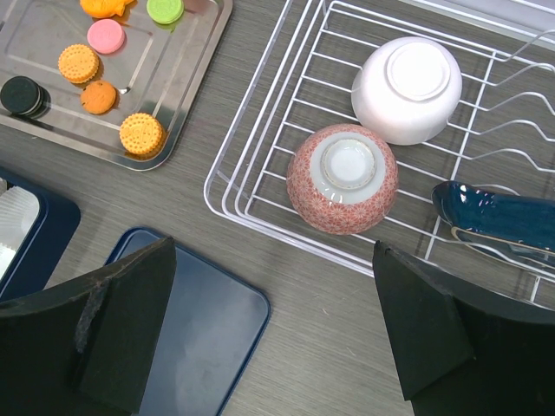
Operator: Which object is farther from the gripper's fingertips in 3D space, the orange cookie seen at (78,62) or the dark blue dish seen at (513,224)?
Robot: the orange cookie
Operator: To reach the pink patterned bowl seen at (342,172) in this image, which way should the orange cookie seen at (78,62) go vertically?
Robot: down
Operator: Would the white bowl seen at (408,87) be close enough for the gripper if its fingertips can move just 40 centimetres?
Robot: yes
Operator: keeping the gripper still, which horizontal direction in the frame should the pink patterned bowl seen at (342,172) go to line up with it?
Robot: left
